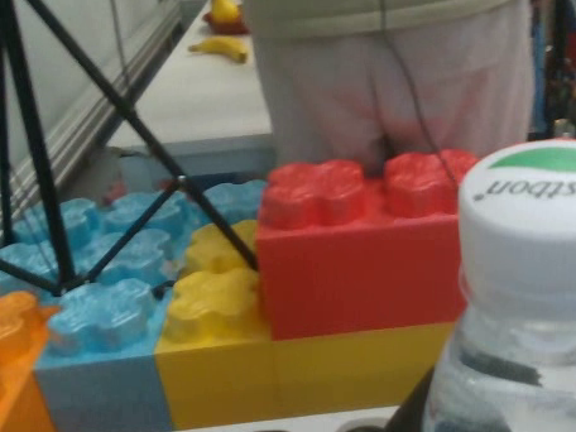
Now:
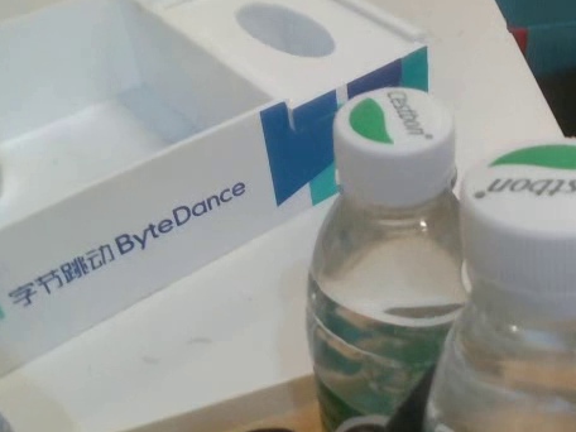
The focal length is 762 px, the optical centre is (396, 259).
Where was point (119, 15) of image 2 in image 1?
out of view
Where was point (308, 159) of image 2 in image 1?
out of view
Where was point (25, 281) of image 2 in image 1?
out of view
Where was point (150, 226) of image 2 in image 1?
out of view
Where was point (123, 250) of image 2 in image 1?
out of view
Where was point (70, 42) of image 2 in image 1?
out of view
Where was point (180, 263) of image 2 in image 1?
out of view
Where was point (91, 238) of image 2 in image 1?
out of view
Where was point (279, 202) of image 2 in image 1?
out of view
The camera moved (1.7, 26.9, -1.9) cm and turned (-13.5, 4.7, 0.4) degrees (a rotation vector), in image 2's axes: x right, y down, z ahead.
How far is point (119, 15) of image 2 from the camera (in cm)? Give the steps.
Match in image 1: out of view, so can't triangulate
Depth by eye: about 52.1 cm
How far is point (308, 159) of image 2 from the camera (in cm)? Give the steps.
Match in image 1: out of view, so can't triangulate
Depth by eye: about 44.1 cm
